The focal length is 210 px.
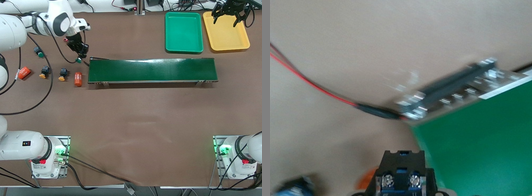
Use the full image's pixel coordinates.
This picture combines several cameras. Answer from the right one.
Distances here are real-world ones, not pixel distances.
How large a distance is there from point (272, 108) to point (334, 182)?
12.9cm

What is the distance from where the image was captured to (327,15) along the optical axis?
241 millimetres

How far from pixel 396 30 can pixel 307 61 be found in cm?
11.1

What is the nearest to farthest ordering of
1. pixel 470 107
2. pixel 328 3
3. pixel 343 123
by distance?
pixel 470 107 → pixel 328 3 → pixel 343 123

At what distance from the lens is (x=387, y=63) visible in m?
0.26

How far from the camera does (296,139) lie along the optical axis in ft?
0.90

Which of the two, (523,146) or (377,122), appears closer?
(523,146)

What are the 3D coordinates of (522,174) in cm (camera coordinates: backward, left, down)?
(-23.2, -14.6, 9.2)

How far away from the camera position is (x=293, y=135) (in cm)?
27.4

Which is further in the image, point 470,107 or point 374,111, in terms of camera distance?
point 374,111

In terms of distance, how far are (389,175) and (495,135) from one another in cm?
15.1

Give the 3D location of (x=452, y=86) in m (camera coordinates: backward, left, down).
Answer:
(-0.216, -0.055, -0.013)

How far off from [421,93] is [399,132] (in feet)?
0.29

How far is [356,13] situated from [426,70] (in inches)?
4.19

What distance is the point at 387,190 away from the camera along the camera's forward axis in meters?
0.11

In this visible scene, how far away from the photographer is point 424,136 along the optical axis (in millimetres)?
215

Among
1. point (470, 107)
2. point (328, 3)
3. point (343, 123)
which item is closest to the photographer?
point (470, 107)

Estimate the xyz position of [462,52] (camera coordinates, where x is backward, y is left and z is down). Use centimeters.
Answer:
(-26.1, -8.0, -6.0)

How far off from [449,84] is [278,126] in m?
0.22

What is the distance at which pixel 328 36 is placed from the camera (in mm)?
247

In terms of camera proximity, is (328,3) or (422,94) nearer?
(422,94)

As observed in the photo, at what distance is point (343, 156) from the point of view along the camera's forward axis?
0.940ft

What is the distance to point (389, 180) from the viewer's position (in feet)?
0.38
